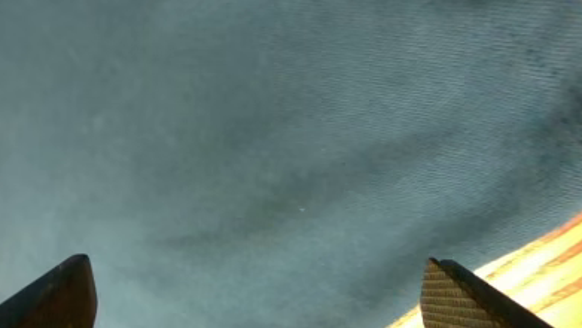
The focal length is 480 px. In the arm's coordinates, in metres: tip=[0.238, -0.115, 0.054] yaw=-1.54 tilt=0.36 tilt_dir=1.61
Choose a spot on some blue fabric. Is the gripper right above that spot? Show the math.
Blue fabric: at (246, 64)
Going straight down, the gripper lands at: (346, 129)
Error right in the picture ≈ -0.034 m
Error up in the picture ≈ 0.017 m
Picture right, in the arm's axes = (cos(yaw), sin(yaw)) = (cos(-1.54), sin(-1.54)) = (0.031, -1.000)
Picture up, in the arm's axes = (-sin(yaw), cos(yaw)) = (1.000, 0.031)
Move = error right · picture right + error up · picture up = -0.034 · (0.031, -1.000) + 0.017 · (1.000, 0.031) = (0.016, 0.035) m
Target = tip + move = (0.238, -0.115) + (0.016, 0.035) = (0.254, -0.080) m
Distance to move = √(0.016² + 0.035²) = 0.038 m
Lined up (within 0.02 m)? 0.038 ≥ 0.02, so no
